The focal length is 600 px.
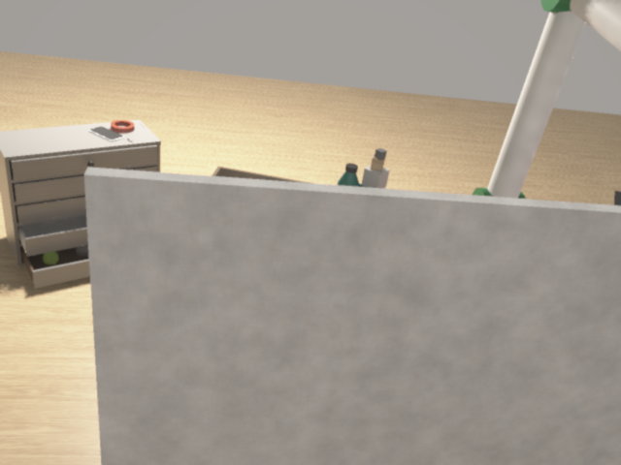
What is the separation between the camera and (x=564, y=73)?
1.181m

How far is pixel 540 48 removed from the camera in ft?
3.851

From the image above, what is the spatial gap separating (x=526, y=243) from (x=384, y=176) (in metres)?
0.709

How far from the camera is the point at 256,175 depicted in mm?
1401

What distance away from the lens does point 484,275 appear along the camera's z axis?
0.784 metres

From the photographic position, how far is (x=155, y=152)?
2765mm

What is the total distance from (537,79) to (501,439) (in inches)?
27.44

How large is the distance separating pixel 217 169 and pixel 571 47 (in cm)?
78.8

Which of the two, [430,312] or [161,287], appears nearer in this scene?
[161,287]

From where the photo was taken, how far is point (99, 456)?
6.240 feet

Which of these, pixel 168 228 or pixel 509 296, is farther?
pixel 509 296

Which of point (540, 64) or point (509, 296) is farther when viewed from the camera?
point (540, 64)

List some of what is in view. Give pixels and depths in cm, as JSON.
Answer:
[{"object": "cube", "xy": [375, 177], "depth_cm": 143.9}]

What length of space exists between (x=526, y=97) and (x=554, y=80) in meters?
0.062

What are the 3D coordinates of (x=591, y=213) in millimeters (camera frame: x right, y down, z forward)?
(355, -24, 753)

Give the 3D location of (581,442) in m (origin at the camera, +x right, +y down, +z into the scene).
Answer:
(0.454, 0.352, 0.996)

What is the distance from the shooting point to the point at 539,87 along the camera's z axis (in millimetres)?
1195

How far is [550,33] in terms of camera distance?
1.148 meters
